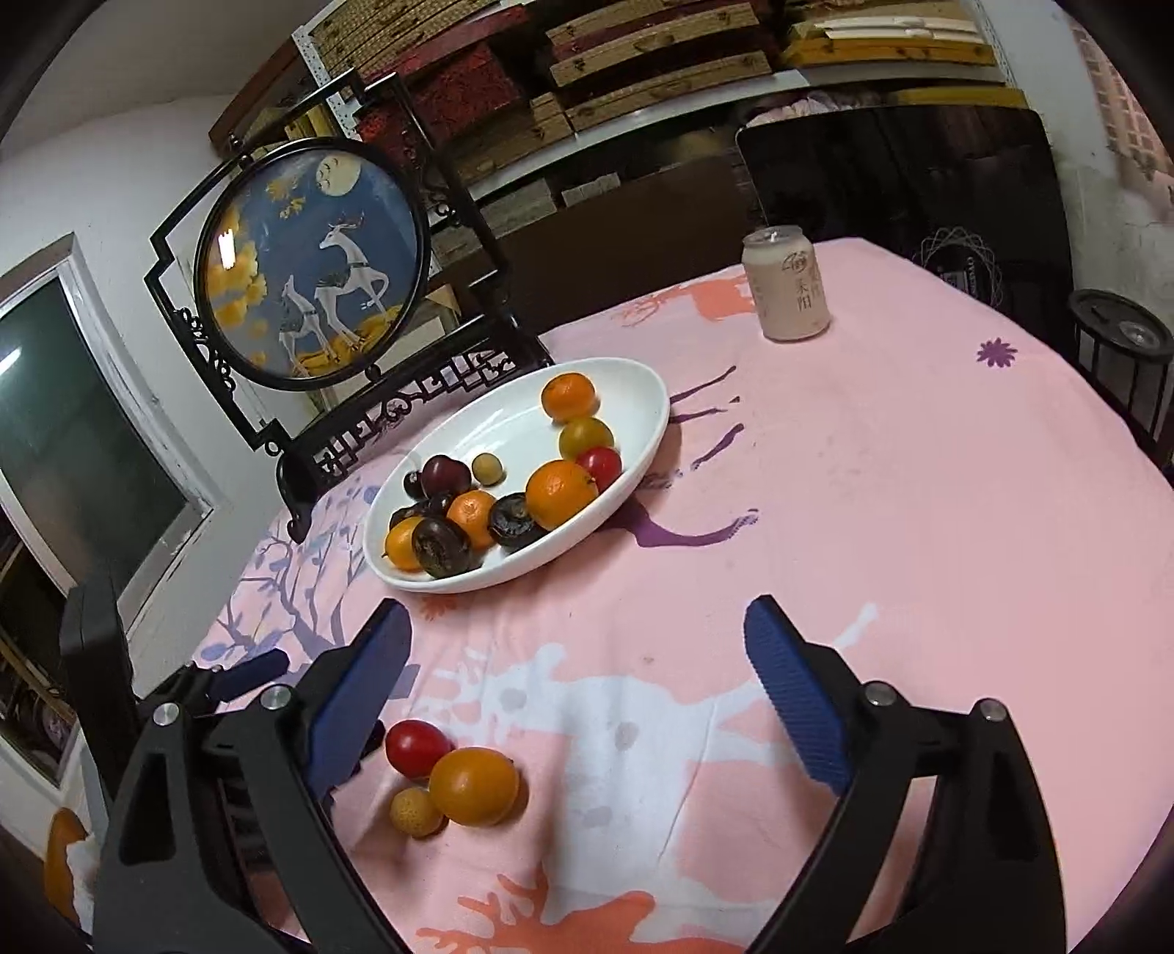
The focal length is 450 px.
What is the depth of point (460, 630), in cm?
25.2
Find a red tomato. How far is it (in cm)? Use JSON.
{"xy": [413, 746], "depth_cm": 17.5}
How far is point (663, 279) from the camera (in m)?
1.054
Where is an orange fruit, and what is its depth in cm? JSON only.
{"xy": [560, 488], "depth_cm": 24.0}
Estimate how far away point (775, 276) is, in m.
0.308
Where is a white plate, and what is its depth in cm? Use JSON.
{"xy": [507, 422], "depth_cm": 42.4}
